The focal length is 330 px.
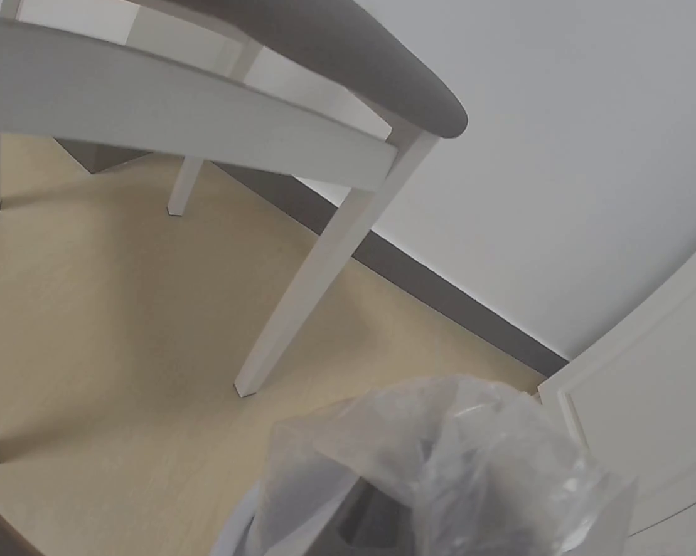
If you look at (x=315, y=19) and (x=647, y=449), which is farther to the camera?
(x=647, y=449)

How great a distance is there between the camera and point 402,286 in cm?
84.9

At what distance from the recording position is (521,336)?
2.790 ft

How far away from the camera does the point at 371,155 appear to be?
21.5cm

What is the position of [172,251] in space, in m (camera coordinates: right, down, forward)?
(-0.306, -0.041, 0.545)

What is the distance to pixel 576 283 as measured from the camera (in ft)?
2.377

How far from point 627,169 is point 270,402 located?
2.834ft

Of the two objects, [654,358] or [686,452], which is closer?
[686,452]

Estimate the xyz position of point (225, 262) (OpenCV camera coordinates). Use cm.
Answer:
(-22.6, -2.6, 59.7)

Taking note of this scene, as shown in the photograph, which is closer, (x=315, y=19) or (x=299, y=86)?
(x=315, y=19)

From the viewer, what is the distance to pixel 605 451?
42.7 centimetres

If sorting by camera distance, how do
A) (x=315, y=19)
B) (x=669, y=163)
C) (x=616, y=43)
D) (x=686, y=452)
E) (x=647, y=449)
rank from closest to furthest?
(x=315, y=19) < (x=686, y=452) < (x=647, y=449) < (x=616, y=43) < (x=669, y=163)

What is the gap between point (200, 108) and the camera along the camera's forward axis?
130 millimetres

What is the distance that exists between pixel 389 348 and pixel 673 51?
927mm

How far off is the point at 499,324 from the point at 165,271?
806 mm

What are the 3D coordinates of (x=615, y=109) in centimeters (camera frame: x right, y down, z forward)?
(56.1, -36.7, 48.6)

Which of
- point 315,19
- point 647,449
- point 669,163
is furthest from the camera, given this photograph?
point 669,163

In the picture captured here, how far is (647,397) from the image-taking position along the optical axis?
0.398 m

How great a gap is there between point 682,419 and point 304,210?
88.2cm

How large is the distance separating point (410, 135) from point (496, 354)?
0.819 meters

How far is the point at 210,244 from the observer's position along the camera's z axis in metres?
0.606

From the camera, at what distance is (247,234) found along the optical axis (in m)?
0.686

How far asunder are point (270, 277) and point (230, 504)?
39.8 centimetres
